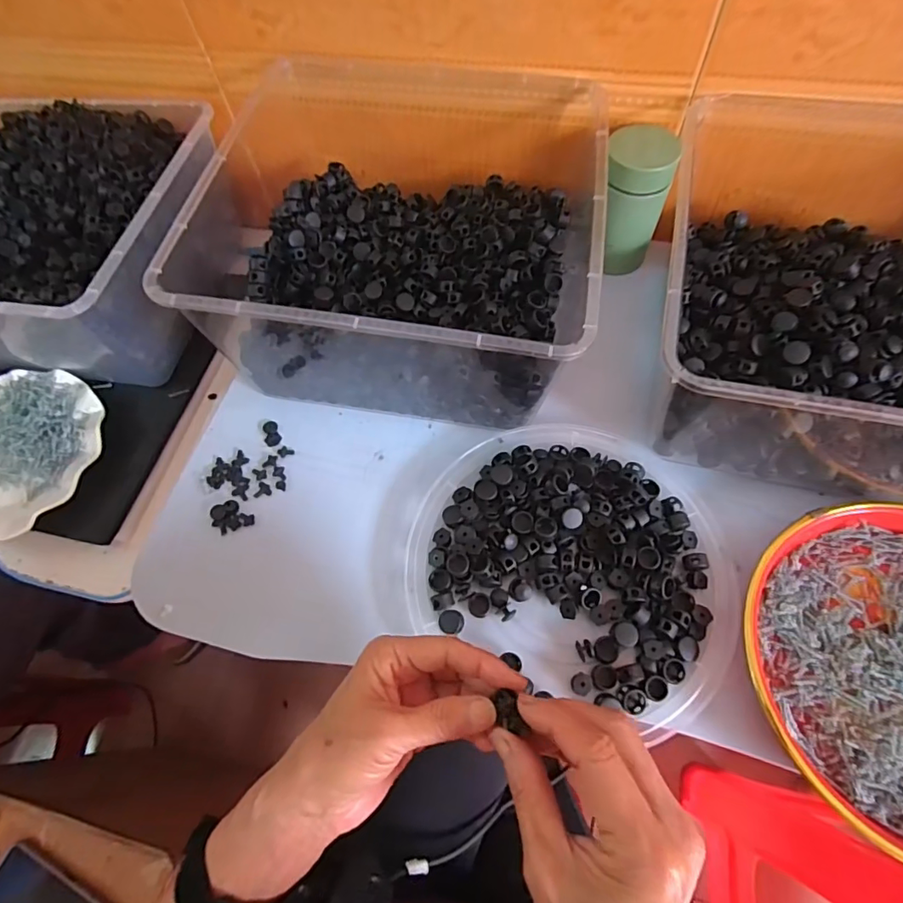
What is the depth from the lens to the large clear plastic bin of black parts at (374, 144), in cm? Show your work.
Opposite edges: (144, 274), (602, 271)
Real span parallel to the image plane: about 40.1 cm
Span in pixels = sqrt((602 - 144)^2 + (274 - 271)^2) = 458 px
Focal length: about 500 px
Depth = focal length * real span / span in pixels = 500 * 40.1 / 458 = 43.8 cm
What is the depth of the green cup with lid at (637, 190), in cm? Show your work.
Opposite edges: (641, 123), (635, 270)
Real span parallel to the image plane: about 13.7 cm
Span in pixels = sqrt((641 - 635)^2 + (270 - 123)^2) = 147 px
Depth = focal length * real span / span in pixels = 500 * 13.7 / 147 = 46.6 cm
